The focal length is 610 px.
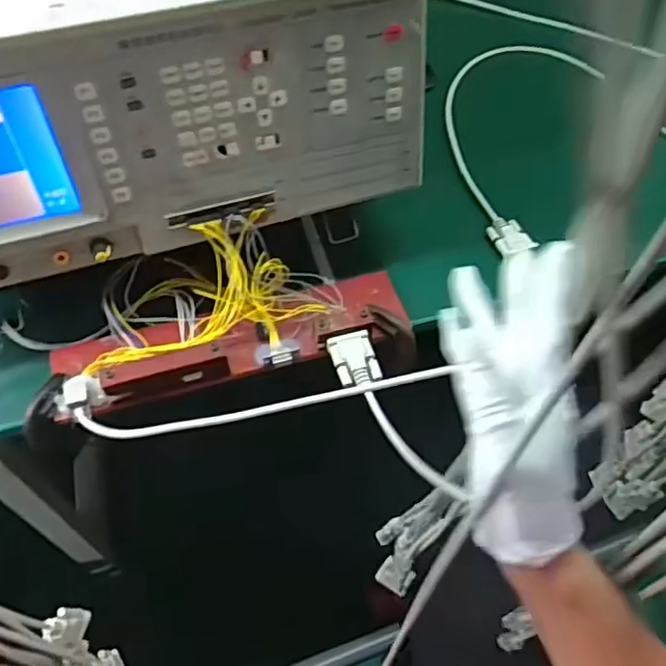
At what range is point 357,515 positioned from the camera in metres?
0.788

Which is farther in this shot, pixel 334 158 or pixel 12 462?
pixel 12 462

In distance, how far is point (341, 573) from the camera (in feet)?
2.608

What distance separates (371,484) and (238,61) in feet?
1.778

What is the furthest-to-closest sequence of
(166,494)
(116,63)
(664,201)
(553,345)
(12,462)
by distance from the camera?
(12,462), (166,494), (664,201), (116,63), (553,345)

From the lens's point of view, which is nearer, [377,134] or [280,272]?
[377,134]

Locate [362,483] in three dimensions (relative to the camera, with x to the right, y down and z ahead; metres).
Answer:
(0.038, 0.195, 0.789)

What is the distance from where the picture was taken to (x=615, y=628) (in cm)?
30.5

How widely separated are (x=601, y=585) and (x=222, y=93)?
14.88 inches

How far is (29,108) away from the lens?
0.390 meters

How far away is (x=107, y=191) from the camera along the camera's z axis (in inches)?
16.97

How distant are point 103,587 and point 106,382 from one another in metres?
0.753

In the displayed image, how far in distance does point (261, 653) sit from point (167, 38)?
0.784 m

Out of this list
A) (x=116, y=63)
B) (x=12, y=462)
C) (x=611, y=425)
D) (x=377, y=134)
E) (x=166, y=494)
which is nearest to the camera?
(x=116, y=63)

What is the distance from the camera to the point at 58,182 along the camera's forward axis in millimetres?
425

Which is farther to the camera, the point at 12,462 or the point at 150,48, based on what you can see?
the point at 12,462

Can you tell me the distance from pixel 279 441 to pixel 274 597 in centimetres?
21.6

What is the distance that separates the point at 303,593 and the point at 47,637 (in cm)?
38.6

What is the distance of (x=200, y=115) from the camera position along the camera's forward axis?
16.80 inches

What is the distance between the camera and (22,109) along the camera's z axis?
0.389 meters

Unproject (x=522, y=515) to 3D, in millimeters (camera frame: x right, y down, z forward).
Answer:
(93, 89, 299)

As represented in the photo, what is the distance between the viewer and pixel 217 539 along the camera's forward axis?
889 millimetres

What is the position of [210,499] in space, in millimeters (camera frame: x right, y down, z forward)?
(-180, 243, 892)
